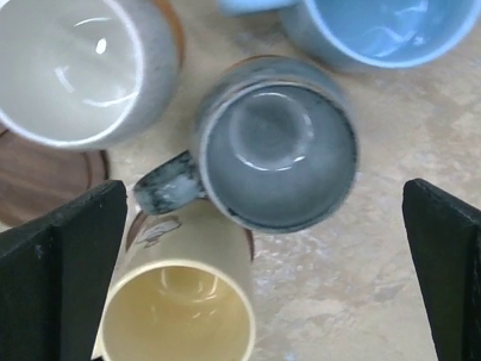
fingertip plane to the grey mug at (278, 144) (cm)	11.2
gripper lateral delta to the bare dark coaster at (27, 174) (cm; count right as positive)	-15.9
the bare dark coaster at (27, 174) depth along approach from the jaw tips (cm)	9.5
